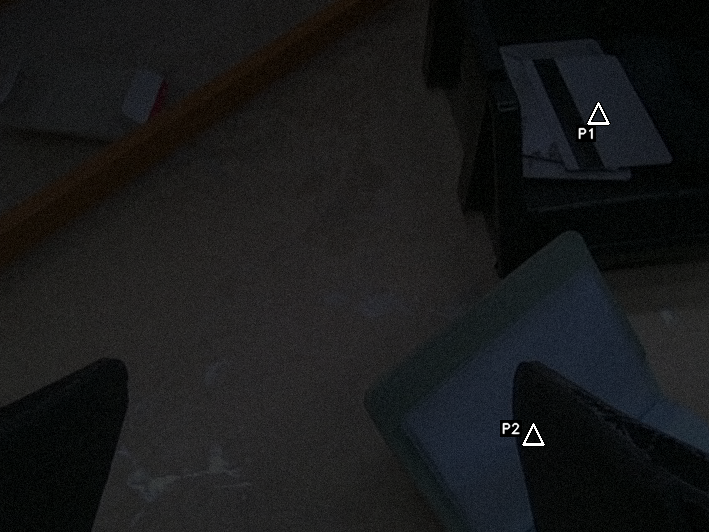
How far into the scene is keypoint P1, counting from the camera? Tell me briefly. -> It's 13.1 inches away.
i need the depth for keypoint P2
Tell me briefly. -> It's about 5.2 inches away.
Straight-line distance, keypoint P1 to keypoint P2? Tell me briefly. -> They're about 9.8 inches apart.
